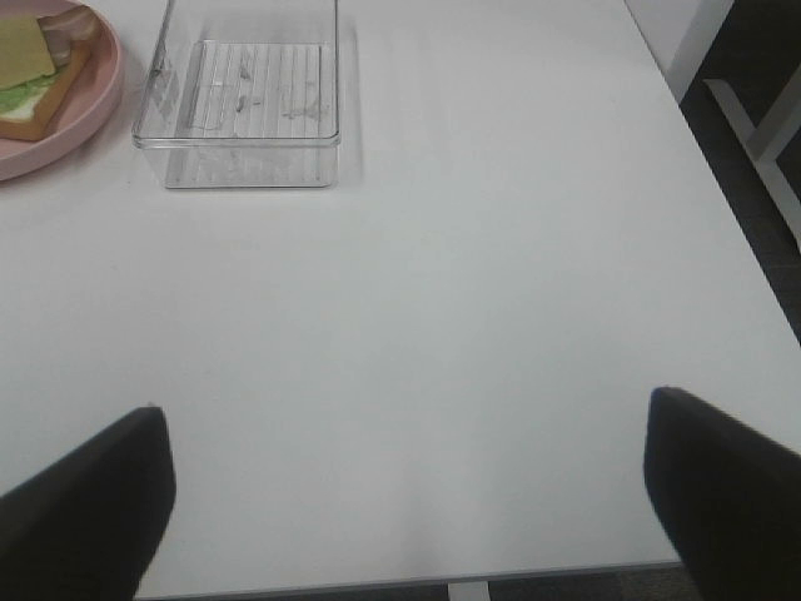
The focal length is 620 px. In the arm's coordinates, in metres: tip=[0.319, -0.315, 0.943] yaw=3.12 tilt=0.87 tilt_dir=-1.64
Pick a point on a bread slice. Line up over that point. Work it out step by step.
Bread slice: pixel (23, 124)
Spot straight below the gripper: (365, 551)
Offset right in the picture ≈ -0.242 m
Offset up in the picture ≈ 0.276 m
Picture right, in the arm's axes = (cos(yaw), sin(yaw)) = (cos(3.12), sin(3.12)) = (-1.000, 0.022)
Picture up, in the arm's axes = (-sin(yaw), cos(yaw)) = (-0.022, -1.000)
Move = offset right × picture right + offset up × picture up = -0.242 × (-1.000, 0.022) + 0.276 × (-0.022, -1.000) = (0.236, -0.281) m
Goal = tip + move = (0.319, -0.315) + (0.236, -0.281) = (0.555, -0.596) m
Length of the move = √(0.236² + (-0.281)²) = 0.367 m
Lined up before the move (within 0.02 m)? 0.367 ≥ 0.02, so no
